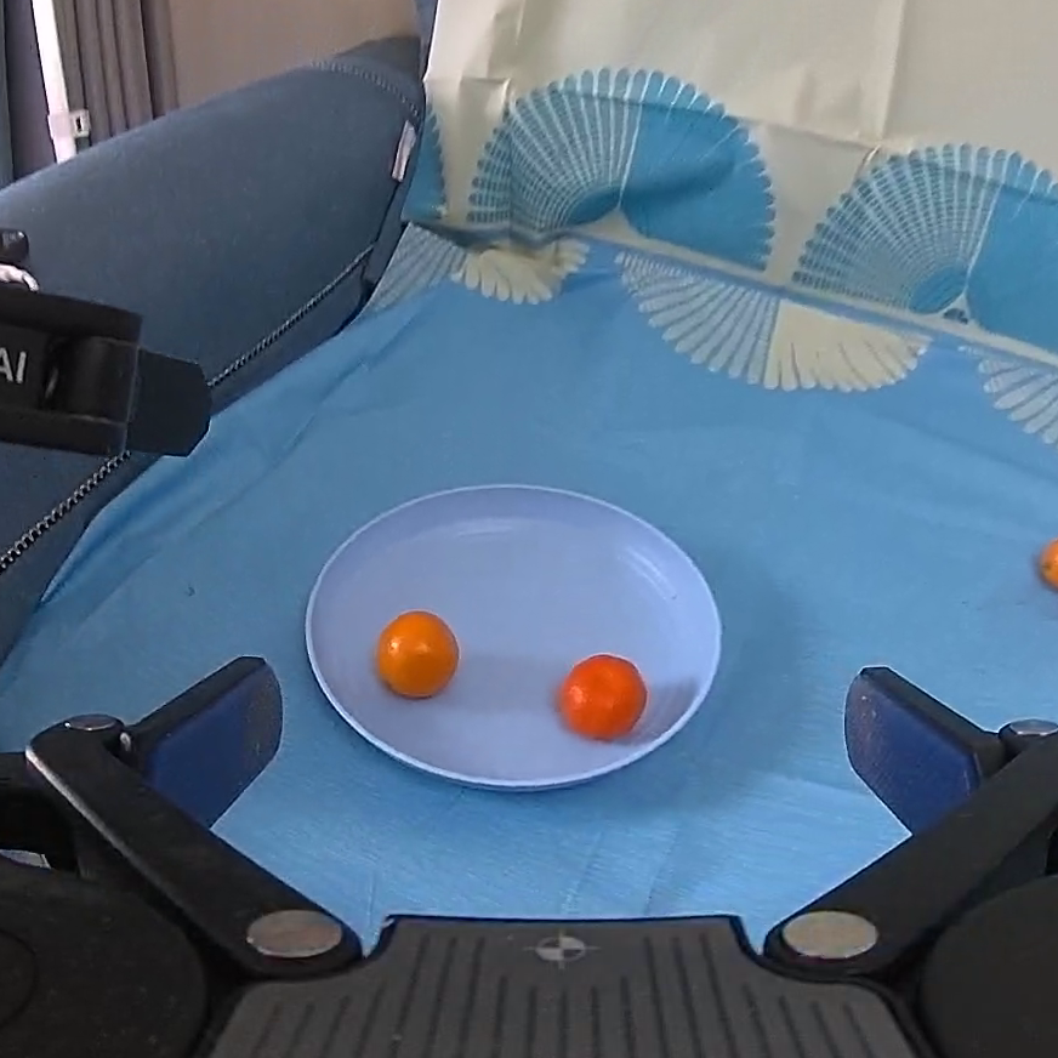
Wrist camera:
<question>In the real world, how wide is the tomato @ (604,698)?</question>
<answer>about 3.7 cm</answer>
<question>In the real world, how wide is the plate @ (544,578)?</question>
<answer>about 19.4 cm</answer>
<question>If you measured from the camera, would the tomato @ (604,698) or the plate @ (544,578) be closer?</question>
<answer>the tomato</answer>
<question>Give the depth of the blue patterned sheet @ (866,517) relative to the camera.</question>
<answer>about 52.6 cm</answer>
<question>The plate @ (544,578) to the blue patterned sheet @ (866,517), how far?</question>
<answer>about 20.3 cm</answer>
